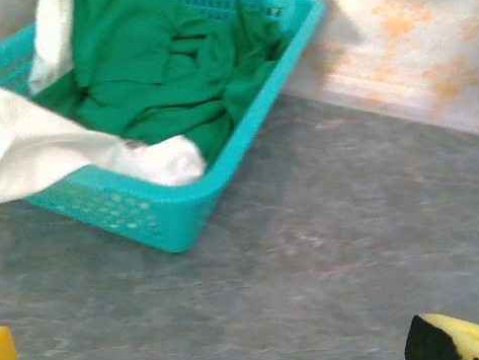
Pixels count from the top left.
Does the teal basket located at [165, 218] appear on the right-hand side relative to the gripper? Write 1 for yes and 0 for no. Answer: 0
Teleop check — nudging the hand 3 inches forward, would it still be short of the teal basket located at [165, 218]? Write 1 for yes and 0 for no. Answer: 1
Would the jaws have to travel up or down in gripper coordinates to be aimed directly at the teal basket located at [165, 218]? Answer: down
